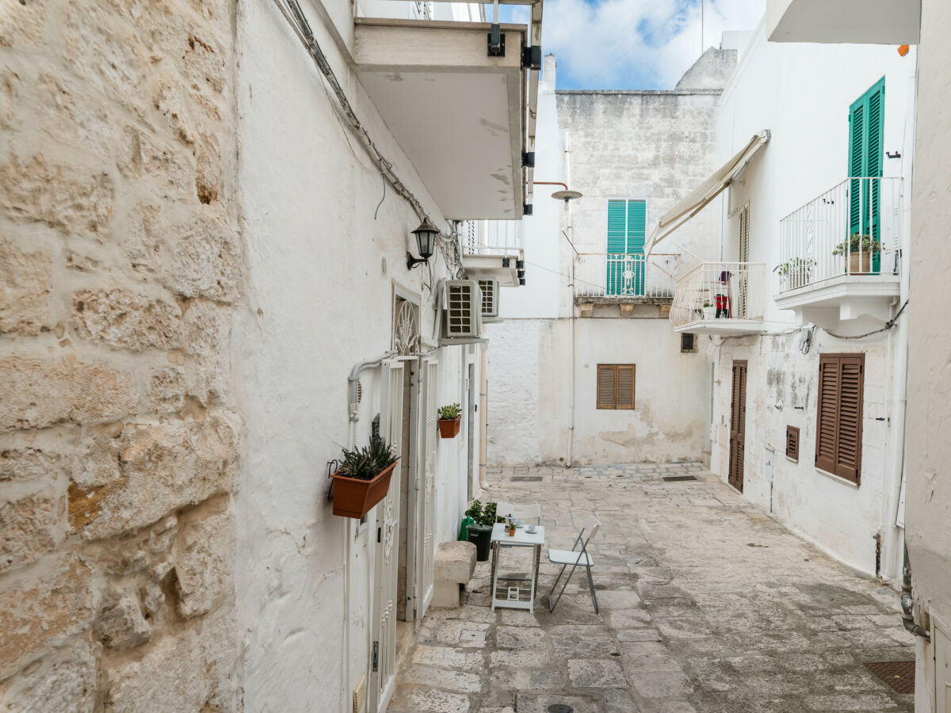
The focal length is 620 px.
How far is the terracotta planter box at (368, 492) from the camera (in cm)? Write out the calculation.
Edge pixels: (331, 477), (391, 477)
Real size ~ 29.0 cm
Size in pixels = 391 - 331 = 60 px
Distance from the camera = focal length * real size / size in pixels = 620 * 29.0 / 60 = 299.7 cm
